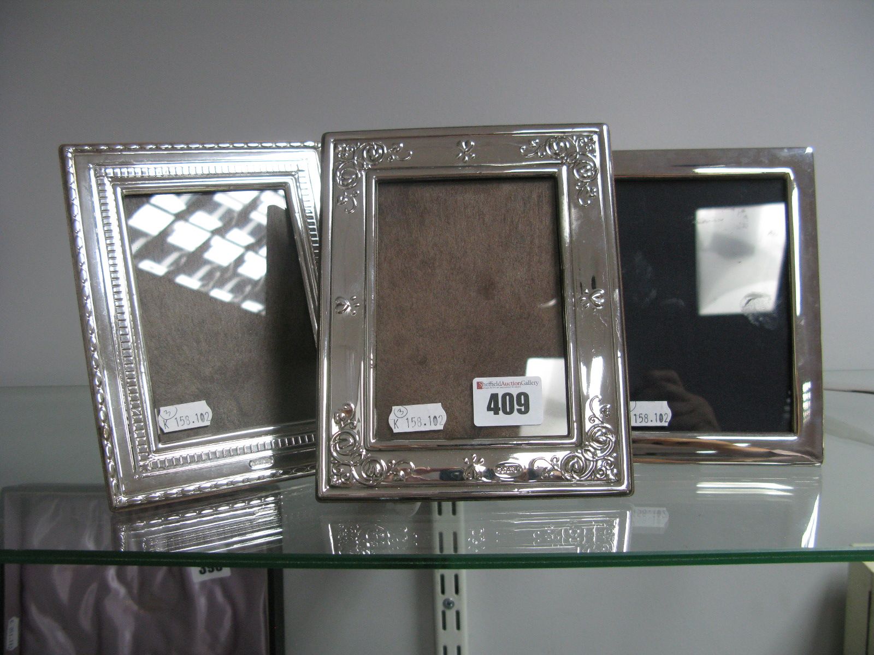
Find the depth of the white auction label located at <508, 401>.
[A] 8.8 cm [B] 16.8 cm [C] 31.8 cm [D] 60.4 cm
[C]
For this image, determine the depth of the brown felt frame backing located at <463, 295>.
[A] 15.6 cm [B] 7.4 cm [C] 3.6 cm [D] 32.6 cm
[D]
What is the true 3D distance from the white auction label located at <508, 401> to the embossed floral silver frame located at <582, 318>?
[A] 5.2 cm [B] 8.5 cm
[A]
The ornate silver picture frame located at <438, 331> — depth?
[A] 68.7 cm [B] 145.8 cm [C] 32.4 cm [D] 309.5 cm
[C]
The handwritten label k 158.102 located at <417, 417> is how far from the camera?
[A] 61.6 cm [B] 31.7 cm [C] 232.7 cm [D] 119.7 cm
[B]
